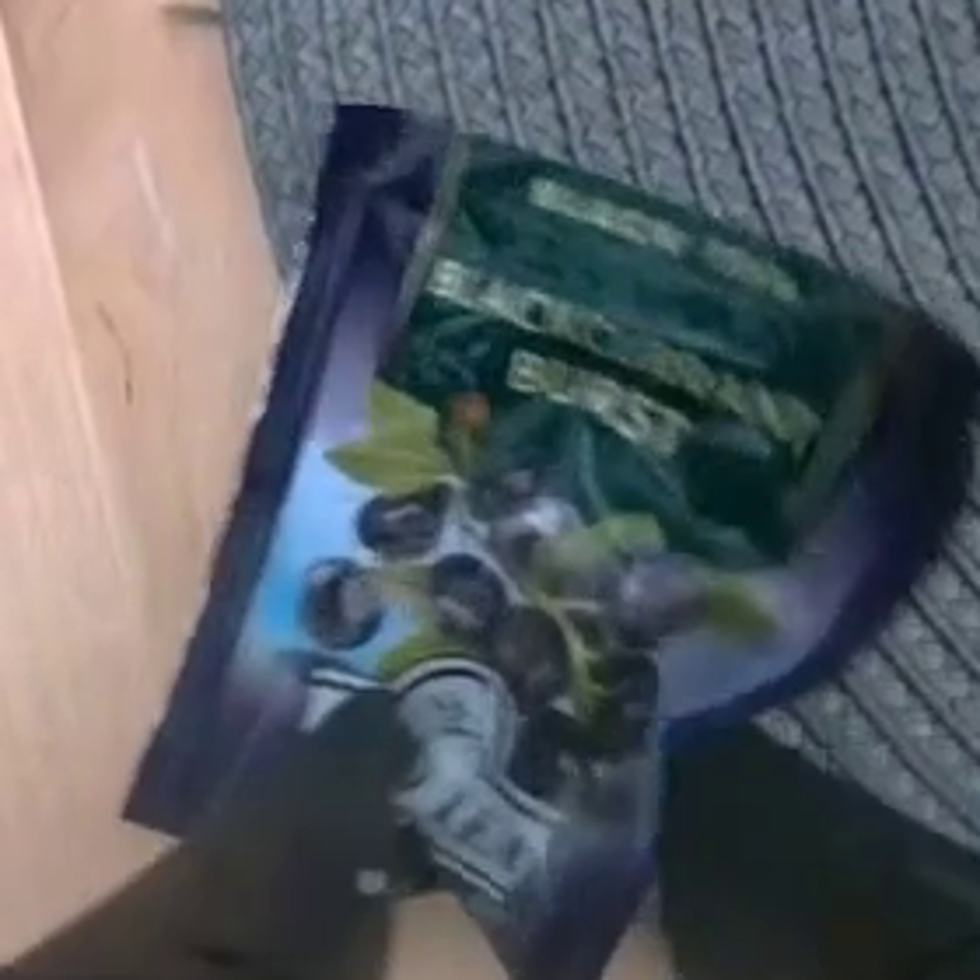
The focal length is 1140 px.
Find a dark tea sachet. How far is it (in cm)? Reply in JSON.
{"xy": [610, 453], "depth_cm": 9.4}
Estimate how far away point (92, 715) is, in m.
0.118
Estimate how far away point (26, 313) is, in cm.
11.8
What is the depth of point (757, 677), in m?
0.097
